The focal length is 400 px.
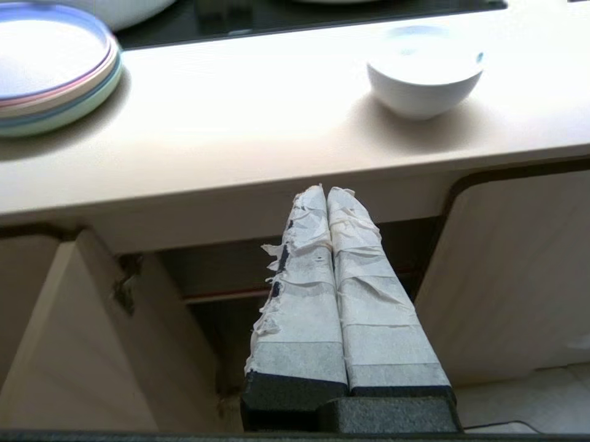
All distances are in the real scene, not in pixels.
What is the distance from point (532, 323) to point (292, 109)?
64.5cm

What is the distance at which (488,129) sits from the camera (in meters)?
0.410

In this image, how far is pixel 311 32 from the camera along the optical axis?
54.7 cm

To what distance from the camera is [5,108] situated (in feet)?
1.266

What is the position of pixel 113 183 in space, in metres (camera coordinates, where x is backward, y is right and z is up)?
(-0.384, -0.176, 0.036)

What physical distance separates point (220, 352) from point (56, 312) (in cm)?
72.8

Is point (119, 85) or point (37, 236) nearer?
point (37, 236)

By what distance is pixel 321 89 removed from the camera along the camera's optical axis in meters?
0.464

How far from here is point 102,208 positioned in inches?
14.86

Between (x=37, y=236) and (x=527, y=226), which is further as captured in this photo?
(x=527, y=226)

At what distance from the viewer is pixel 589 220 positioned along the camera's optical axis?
1.609 ft

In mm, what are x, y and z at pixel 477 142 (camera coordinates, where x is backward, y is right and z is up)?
(-398, 181, 78)

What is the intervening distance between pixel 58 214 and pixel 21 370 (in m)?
0.141

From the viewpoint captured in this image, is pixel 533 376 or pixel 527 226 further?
pixel 533 376

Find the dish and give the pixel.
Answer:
(424, 77)

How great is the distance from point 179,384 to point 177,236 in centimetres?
35.5

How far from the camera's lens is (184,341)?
28.36 inches

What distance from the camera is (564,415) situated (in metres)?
1.037
